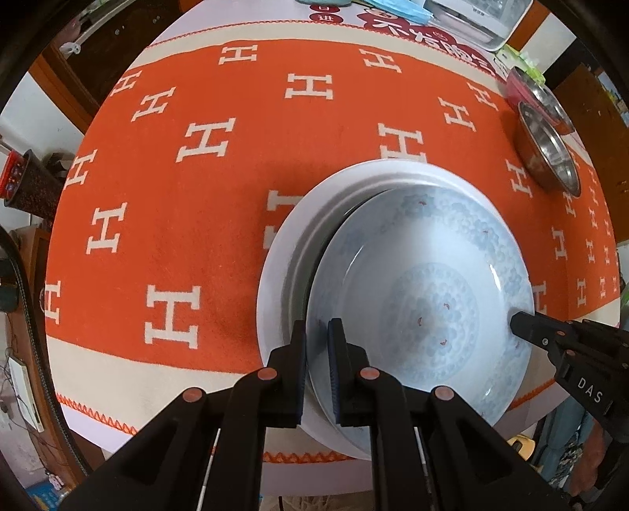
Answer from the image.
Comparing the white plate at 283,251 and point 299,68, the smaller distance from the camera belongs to the white plate at 283,251.
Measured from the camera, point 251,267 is one hundred fifty-nine millimetres away.
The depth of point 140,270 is one hundred fifty-one millimetres.
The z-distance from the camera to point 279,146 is one hundred seventy-six millimetres.
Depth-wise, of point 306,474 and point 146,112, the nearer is point 306,474.
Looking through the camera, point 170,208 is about one hundred sixty-one millimetres away.
